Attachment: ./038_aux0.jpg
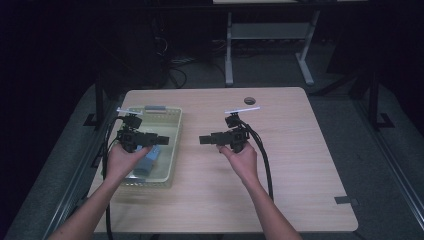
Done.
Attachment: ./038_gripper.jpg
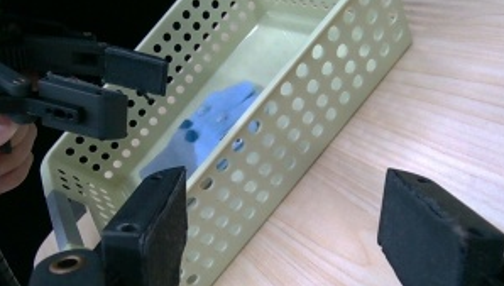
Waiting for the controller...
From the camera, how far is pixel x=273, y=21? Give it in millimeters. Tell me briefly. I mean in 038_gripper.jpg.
410 mm.
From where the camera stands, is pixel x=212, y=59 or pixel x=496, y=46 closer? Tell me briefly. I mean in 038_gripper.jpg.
The nearer one is pixel x=496, y=46.
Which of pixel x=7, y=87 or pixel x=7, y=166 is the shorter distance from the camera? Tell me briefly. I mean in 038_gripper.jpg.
Pixel x=7, y=87 is closer.
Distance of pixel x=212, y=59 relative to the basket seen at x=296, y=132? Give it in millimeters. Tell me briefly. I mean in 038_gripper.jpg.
Approximately 196 mm.
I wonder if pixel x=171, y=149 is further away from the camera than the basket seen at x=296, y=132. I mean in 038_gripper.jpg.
yes
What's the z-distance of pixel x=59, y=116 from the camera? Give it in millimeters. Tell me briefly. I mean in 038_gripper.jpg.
I'd estimate 168 mm.
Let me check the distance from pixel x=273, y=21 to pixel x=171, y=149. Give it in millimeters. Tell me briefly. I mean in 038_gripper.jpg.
They're about 184 mm apart.
